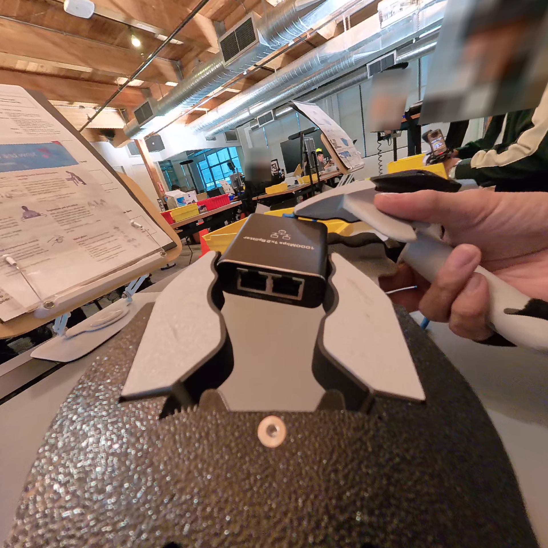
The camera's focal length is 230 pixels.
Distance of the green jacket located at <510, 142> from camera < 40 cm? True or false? False
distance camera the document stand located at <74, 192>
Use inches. About 16.5 in
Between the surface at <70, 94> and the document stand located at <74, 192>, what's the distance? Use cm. About 599.6 cm
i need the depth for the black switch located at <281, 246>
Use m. About 0.119 m
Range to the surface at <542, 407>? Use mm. About 157 mm
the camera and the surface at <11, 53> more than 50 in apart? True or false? True
